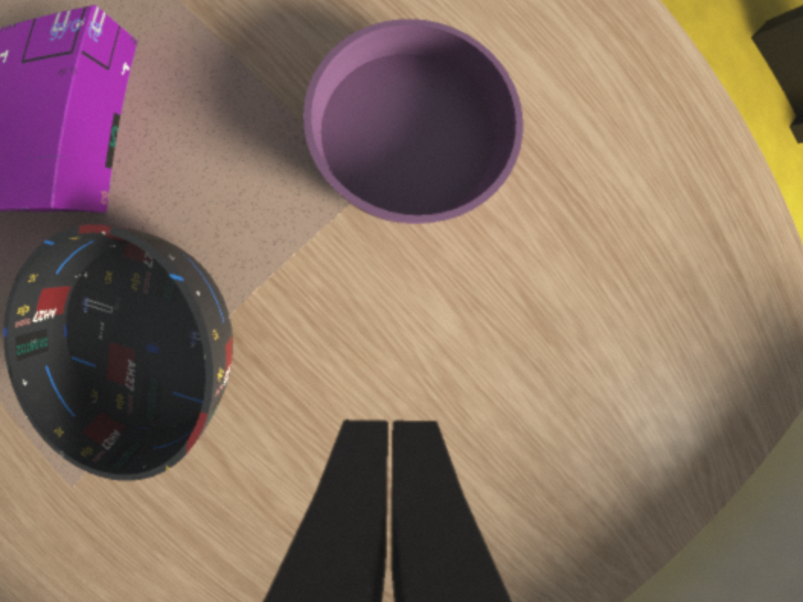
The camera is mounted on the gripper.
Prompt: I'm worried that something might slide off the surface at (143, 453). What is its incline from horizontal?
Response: Approx. 85°.

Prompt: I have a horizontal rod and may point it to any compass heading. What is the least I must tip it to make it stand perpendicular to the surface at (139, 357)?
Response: Approx. 90°.

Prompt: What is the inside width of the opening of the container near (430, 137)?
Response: Approx. 2.9 inches.

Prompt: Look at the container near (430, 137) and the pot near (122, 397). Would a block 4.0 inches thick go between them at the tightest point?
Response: No.

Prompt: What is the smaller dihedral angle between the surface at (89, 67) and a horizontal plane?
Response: Approx. 90°.

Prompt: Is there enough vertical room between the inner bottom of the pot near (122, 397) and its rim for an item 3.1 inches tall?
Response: No.

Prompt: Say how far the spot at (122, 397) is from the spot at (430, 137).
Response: Approx. 7.2 inches.

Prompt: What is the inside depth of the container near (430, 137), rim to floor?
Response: Approx. 1.0 inches.

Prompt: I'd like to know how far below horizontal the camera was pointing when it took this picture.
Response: Approx. 81°.

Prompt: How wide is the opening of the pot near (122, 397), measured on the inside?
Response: Approx. 3.8 inches.

